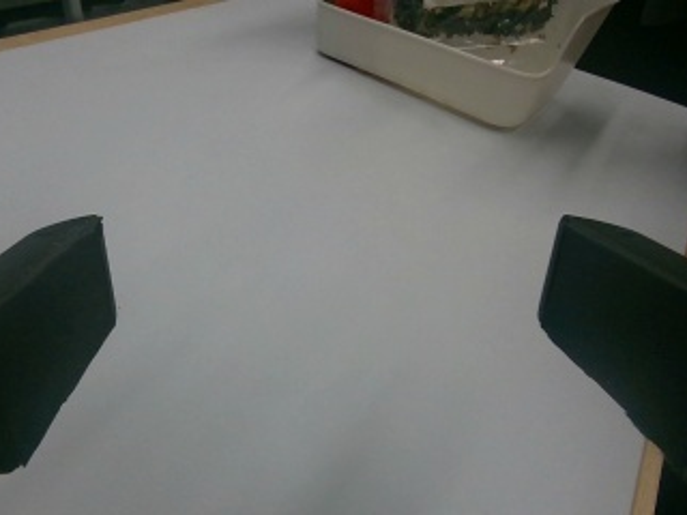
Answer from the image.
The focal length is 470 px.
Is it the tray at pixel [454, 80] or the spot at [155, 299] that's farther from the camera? tray at pixel [454, 80]
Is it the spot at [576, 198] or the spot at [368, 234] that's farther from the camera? spot at [576, 198]
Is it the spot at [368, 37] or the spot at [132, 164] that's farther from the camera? spot at [368, 37]
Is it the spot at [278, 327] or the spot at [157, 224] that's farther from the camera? spot at [157, 224]
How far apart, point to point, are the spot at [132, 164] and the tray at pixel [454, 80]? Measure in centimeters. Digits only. 26.4
